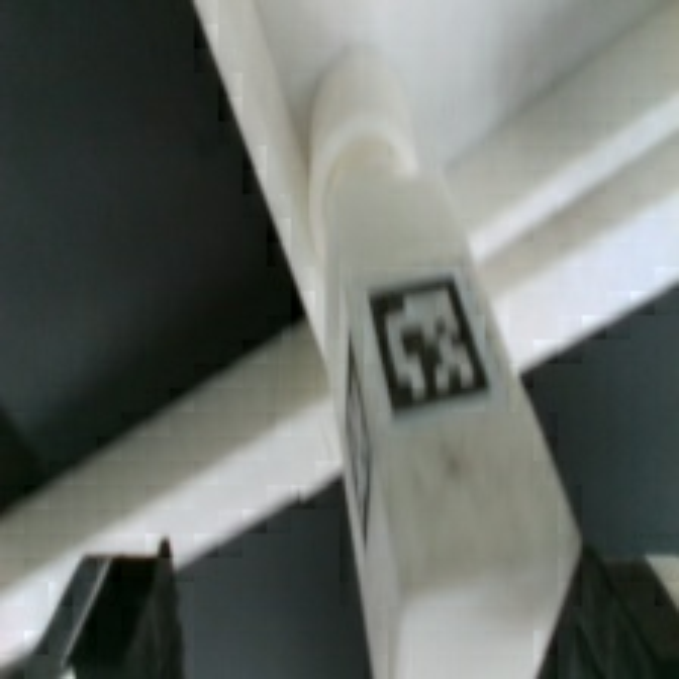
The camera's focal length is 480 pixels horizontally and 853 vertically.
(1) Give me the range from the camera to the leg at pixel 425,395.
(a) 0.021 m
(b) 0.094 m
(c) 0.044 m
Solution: (b)
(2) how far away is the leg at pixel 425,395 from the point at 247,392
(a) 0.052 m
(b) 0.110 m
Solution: (b)
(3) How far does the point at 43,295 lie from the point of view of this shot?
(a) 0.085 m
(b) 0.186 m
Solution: (b)
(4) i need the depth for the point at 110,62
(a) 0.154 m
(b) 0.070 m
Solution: (a)
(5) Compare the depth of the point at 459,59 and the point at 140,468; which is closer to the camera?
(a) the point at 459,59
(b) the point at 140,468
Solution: (a)
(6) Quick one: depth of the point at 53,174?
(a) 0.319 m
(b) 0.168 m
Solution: (b)
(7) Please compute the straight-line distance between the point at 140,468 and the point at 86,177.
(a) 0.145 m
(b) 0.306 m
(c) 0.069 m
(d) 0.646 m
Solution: (c)
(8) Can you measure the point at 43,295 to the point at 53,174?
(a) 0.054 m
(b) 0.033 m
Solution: (b)
